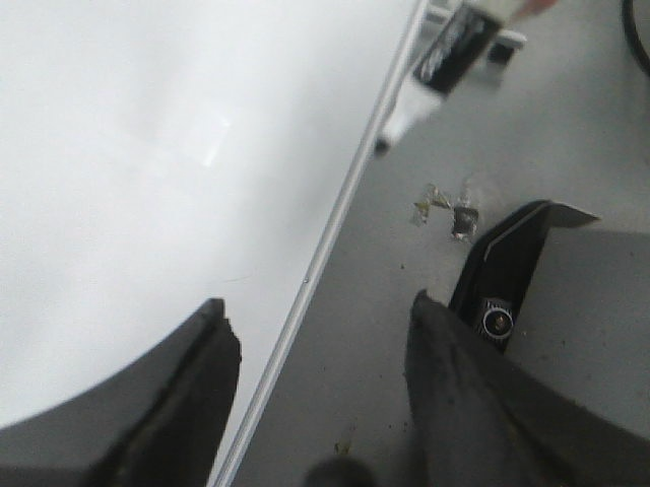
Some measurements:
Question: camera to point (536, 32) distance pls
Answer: 116.9 centimetres

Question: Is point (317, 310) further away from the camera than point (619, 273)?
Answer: yes

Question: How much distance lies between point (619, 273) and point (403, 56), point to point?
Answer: 43.4 centimetres

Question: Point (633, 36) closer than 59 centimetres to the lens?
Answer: no

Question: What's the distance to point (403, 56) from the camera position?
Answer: 44.0 centimetres

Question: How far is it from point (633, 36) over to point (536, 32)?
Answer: 21.0 centimetres

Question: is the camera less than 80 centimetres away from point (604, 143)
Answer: no

